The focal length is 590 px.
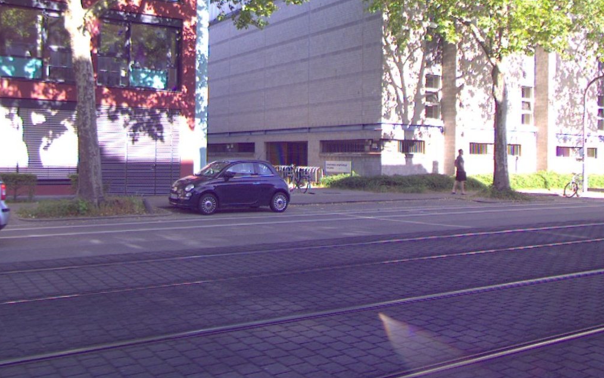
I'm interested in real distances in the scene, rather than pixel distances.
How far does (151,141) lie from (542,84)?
23126mm

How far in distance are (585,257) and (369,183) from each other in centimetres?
1784

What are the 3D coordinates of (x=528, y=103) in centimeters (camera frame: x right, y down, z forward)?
(1257, -467, 3436)

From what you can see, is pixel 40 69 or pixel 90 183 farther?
pixel 40 69

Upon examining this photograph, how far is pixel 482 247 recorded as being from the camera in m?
9.26

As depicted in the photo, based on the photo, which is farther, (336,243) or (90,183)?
(90,183)

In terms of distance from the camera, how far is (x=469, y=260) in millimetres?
8097

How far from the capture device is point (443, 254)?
8480 millimetres

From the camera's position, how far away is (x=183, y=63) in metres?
21.3

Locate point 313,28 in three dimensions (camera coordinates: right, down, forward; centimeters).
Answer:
(56, -818, 3090)

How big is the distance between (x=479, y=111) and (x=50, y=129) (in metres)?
21.9

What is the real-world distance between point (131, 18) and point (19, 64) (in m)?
4.26

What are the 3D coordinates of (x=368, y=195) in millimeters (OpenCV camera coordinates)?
(2325, 200, 21579)

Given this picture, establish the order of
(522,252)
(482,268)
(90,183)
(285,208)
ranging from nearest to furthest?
1. (482,268)
2. (522,252)
3. (90,183)
4. (285,208)

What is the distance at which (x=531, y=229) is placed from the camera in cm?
1166

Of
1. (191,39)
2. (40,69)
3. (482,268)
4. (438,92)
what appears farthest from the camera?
(438,92)

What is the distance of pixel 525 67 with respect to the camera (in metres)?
34.0

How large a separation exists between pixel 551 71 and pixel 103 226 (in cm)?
3050

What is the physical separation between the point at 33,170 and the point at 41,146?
80 centimetres

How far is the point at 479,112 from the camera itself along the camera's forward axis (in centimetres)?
3161

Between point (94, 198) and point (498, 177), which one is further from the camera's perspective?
point (498, 177)

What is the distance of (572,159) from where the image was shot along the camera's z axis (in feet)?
121

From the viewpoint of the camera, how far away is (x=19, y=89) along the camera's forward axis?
17.8 m
